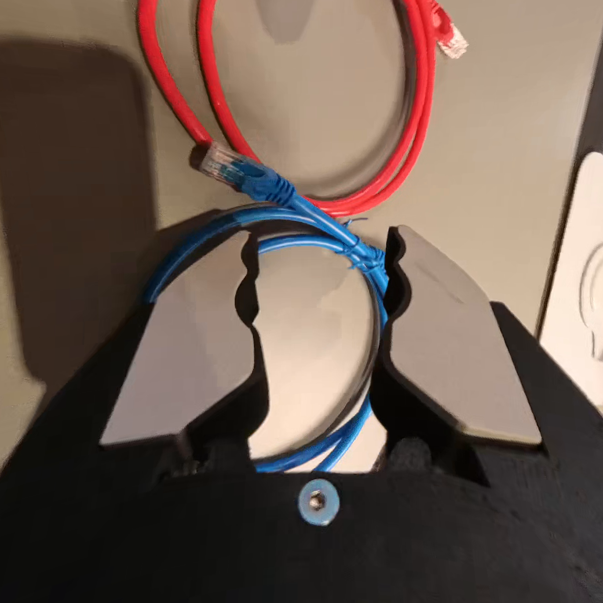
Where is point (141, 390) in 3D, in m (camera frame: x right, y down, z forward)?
(-0.031, 0.017, 0.075)

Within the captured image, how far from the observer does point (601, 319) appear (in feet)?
1.073

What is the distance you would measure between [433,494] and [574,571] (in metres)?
0.017

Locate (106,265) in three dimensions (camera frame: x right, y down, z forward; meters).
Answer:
(-0.076, -0.015, 0.144)

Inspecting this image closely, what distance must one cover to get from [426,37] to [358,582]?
0.741ft

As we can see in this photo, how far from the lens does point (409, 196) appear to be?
0.669 feet

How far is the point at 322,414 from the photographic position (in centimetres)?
20.7

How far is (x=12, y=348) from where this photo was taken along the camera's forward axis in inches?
5.40

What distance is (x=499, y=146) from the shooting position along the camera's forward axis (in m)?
0.231

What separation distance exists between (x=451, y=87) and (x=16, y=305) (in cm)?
24.8

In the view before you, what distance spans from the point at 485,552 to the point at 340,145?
0.567 feet

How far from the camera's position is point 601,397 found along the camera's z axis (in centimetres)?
36.5

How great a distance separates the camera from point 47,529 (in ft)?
0.190

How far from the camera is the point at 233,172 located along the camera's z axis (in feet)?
0.431

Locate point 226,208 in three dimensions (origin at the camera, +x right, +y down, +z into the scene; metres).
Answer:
(-0.033, -0.043, 0.159)

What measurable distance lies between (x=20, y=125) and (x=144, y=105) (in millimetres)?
41

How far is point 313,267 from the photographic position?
0.608 feet
